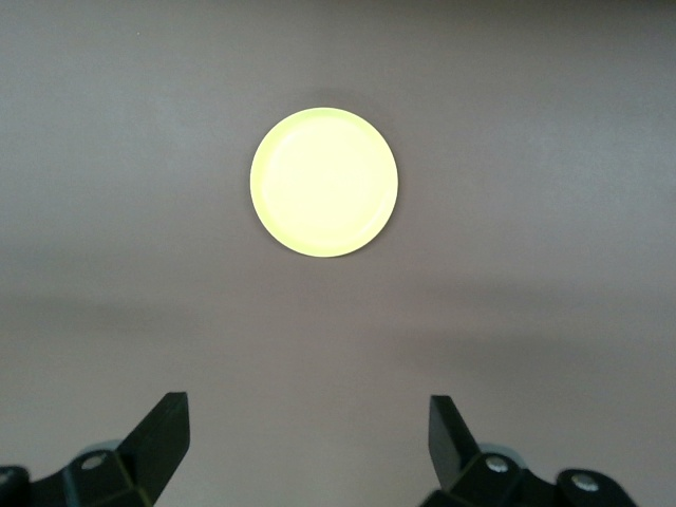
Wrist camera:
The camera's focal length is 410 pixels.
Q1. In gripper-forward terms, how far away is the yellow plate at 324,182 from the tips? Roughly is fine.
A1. About 38 cm.

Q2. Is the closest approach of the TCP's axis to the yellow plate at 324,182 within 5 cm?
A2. no

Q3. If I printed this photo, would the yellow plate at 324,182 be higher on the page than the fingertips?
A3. Yes.

